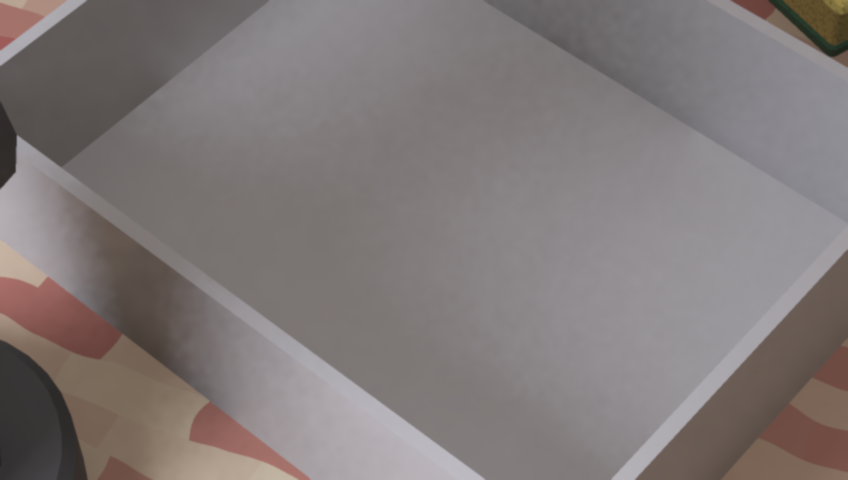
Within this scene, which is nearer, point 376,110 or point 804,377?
point 804,377

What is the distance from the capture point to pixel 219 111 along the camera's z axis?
77.4cm

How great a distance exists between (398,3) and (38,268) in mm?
182

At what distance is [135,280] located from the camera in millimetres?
673

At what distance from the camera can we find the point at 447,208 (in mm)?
743

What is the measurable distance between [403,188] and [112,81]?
116mm

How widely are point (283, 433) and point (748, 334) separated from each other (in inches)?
6.20

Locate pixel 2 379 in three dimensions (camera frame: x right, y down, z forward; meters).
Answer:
(-0.138, 0.046, 0.663)

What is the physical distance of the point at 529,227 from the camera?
2.419 feet

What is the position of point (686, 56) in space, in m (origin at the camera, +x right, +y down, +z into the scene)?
(0.096, -0.067, 0.739)

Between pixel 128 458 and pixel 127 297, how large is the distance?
2.15 inches

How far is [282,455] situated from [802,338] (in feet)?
0.583

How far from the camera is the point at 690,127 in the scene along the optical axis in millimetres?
765

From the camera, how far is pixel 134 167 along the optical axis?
2.485ft

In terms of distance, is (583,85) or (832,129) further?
(583,85)

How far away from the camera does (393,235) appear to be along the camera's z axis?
0.736 meters

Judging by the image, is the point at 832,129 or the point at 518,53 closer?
the point at 832,129

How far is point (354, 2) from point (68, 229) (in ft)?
0.585

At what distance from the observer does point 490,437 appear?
684mm

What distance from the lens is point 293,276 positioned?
28.57 inches

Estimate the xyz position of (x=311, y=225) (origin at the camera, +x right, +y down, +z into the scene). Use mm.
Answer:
(-41, -5, 740)
